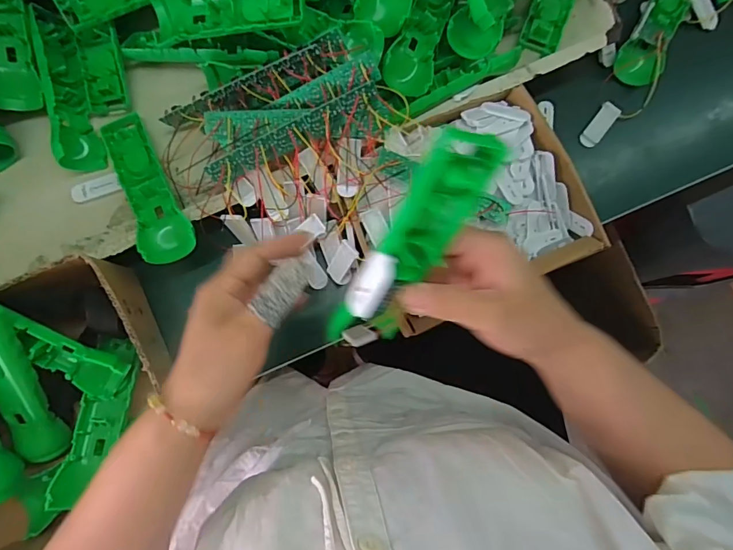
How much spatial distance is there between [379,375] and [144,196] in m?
0.31

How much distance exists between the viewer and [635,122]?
49.4cm

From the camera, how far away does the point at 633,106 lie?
0.49 metres

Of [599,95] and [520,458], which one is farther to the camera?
[599,95]

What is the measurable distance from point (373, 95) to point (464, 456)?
0.30 m

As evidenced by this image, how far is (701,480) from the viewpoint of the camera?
0.870ft

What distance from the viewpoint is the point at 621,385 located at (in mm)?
289

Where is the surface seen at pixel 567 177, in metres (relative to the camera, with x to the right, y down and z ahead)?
(0.195, -0.096, 0.435)

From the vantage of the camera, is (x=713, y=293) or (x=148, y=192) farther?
(x=713, y=293)

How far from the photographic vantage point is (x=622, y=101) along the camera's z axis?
495 mm

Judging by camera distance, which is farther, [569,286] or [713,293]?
[713,293]

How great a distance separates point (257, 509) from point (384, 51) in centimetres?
37.9

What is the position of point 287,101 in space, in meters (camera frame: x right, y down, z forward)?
(-0.074, -0.161, 0.404)

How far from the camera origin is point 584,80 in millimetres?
501

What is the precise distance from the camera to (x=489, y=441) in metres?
0.30

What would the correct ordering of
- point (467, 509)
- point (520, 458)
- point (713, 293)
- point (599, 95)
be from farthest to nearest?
point (713, 293) → point (599, 95) → point (520, 458) → point (467, 509)

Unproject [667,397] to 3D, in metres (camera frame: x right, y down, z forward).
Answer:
(0.198, 0.080, 0.296)

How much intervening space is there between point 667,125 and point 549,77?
0.458 ft

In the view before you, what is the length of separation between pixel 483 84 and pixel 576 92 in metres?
0.13

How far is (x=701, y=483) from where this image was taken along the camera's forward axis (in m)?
0.26

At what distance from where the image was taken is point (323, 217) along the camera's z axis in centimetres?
42.7

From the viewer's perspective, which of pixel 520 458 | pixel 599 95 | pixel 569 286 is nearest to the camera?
pixel 520 458

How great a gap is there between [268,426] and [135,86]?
0.38 metres
